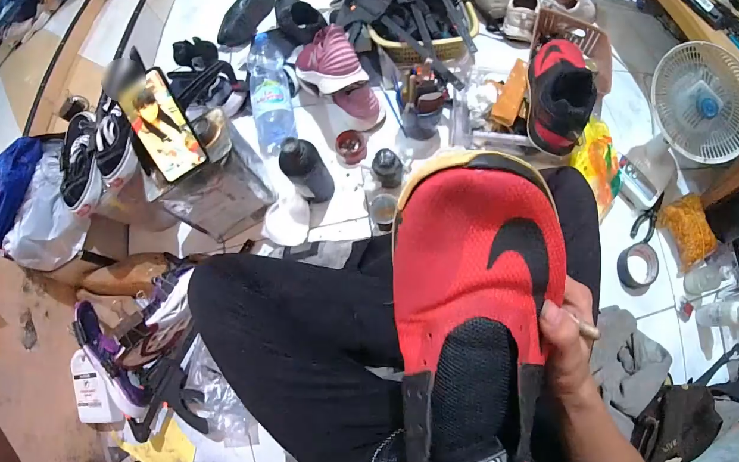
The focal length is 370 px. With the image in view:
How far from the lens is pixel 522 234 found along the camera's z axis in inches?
7.12

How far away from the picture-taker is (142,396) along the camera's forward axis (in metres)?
0.547

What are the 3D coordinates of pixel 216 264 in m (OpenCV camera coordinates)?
(-0.220, 0.045, 0.492)

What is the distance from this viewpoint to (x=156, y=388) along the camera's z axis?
0.557m

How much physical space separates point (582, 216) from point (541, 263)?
285 millimetres

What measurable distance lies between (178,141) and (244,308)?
0.826 ft

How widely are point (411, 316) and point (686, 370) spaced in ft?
2.394

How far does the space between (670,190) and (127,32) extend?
1.489 metres

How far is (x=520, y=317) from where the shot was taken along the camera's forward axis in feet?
0.634

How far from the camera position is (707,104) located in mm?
380

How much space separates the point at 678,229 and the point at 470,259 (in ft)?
2.183

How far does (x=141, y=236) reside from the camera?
2.365 feet

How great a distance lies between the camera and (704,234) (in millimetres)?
501

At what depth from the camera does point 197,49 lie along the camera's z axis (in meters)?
0.749

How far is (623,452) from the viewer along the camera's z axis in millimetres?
255

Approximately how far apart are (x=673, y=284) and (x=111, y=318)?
121.4cm

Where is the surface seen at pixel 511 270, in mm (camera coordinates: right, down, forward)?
(76, 20, 186)

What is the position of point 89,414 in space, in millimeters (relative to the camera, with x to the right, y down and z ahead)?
(-624, 374, 544)
